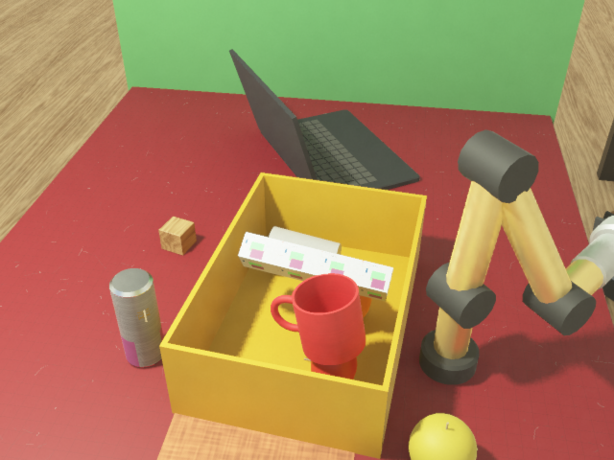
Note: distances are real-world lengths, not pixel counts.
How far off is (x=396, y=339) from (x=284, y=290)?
10.91 inches

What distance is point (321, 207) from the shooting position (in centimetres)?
104.6

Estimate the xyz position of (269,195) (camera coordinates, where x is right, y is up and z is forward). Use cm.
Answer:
(-6.0, 5.6, 105.8)

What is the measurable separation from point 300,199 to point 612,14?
419.4cm

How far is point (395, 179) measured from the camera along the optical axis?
122.8cm

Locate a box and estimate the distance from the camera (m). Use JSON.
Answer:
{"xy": [313, 264], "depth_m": 0.858}

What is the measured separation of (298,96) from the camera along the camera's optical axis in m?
1.524

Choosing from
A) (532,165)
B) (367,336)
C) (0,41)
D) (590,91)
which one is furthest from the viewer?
(0,41)

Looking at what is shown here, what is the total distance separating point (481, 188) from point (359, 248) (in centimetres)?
38.8

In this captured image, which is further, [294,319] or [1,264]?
[1,264]

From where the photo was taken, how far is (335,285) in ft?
2.709

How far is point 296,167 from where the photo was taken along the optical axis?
3.959 ft

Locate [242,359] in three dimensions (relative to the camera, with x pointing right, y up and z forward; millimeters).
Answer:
(-72, -144, 734)

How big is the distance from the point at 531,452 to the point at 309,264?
34.7cm

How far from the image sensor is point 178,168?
1281 millimetres

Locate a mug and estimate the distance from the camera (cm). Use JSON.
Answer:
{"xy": [325, 329], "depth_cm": 76.6}

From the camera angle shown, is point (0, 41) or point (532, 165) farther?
point (0, 41)

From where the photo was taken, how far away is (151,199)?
119.5 cm

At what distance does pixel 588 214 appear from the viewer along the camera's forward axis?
260.6 cm
